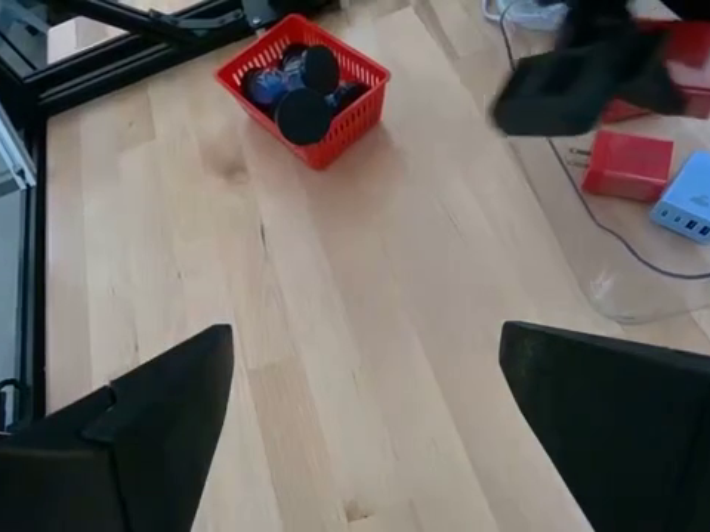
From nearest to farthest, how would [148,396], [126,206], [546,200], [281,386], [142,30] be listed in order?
[148,396], [281,386], [546,200], [126,206], [142,30]

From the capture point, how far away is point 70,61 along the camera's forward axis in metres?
0.589

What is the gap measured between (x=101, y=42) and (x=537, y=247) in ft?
1.899

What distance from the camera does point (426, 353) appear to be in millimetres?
378

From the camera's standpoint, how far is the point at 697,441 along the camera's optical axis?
61mm

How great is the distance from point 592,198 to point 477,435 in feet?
0.719

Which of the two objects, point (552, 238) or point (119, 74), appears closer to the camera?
point (552, 238)

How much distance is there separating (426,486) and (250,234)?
0.868 feet

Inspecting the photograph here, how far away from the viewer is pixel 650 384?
0.230 feet

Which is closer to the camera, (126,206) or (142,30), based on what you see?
(126,206)

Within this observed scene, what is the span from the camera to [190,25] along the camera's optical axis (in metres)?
0.559

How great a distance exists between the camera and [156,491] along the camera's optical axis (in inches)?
2.68

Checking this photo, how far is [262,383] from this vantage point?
388mm

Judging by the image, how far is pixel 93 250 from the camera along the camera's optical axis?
1.567 ft

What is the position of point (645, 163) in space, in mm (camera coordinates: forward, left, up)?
(387, -227, 81)

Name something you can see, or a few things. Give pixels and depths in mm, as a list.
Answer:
- pale blue cube (706,192): 368 mm

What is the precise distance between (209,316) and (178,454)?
1.187 ft

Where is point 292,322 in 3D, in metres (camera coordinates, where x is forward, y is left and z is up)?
(0.407, 0.054, -0.048)
